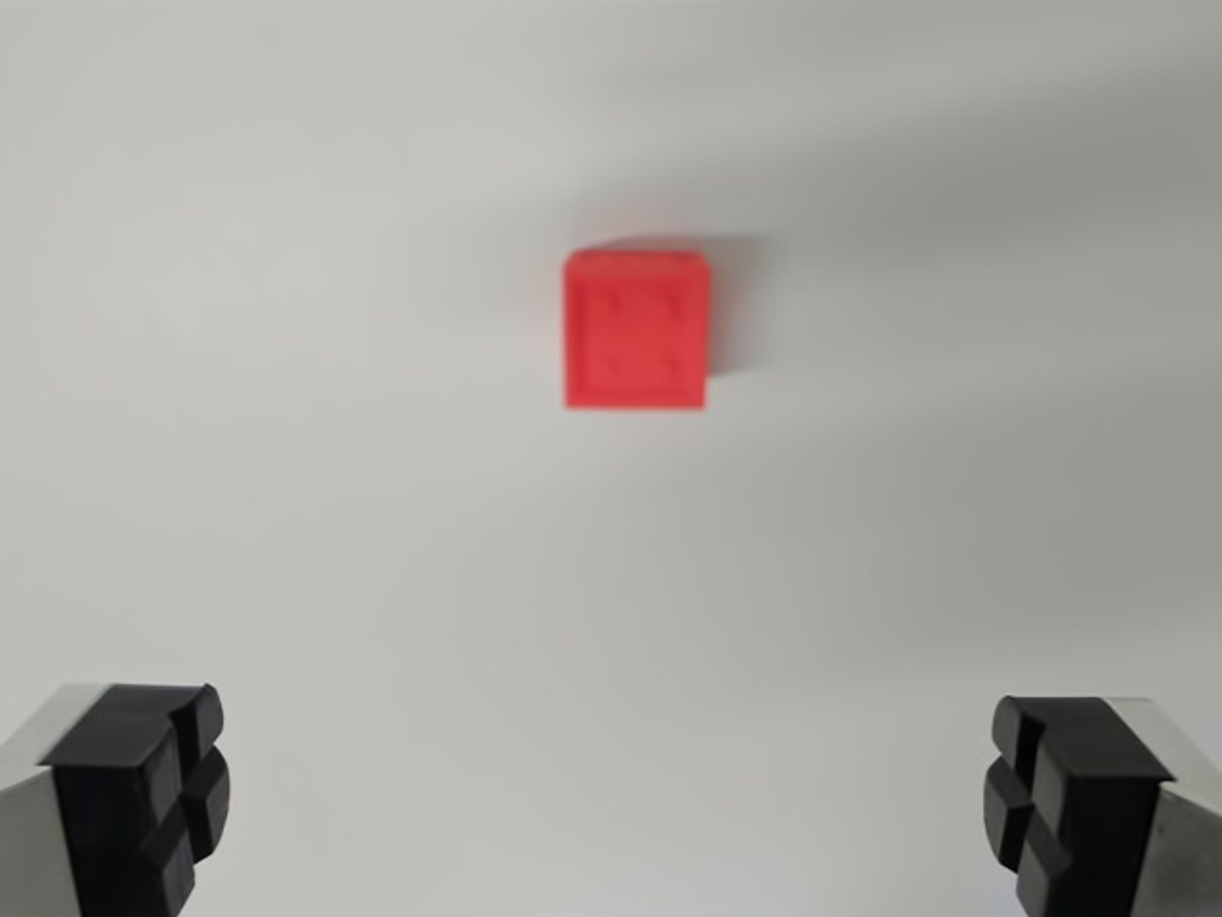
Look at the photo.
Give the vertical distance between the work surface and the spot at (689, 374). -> roughly 51 mm
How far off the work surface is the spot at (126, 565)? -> roughly 0 mm
